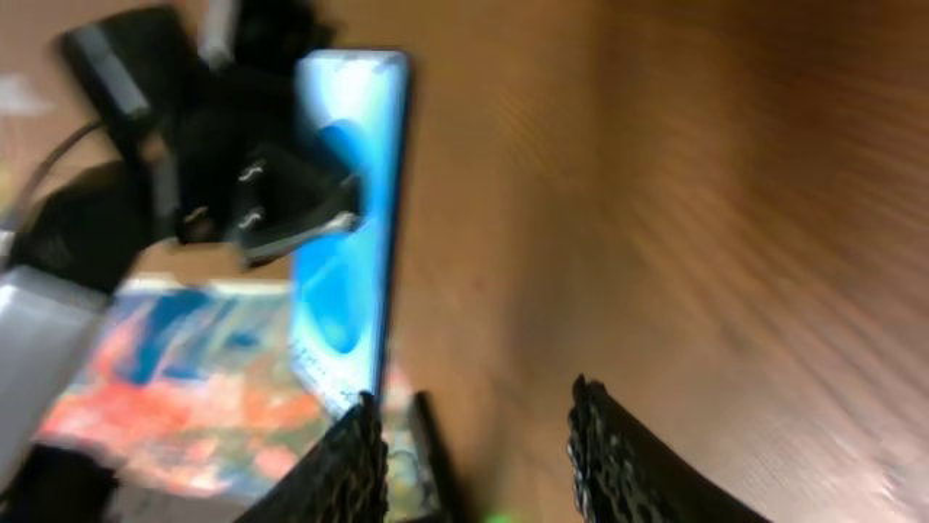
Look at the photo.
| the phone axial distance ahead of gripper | 11.6 cm |
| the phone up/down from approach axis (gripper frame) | up by 5.8 cm |
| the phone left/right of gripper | left |
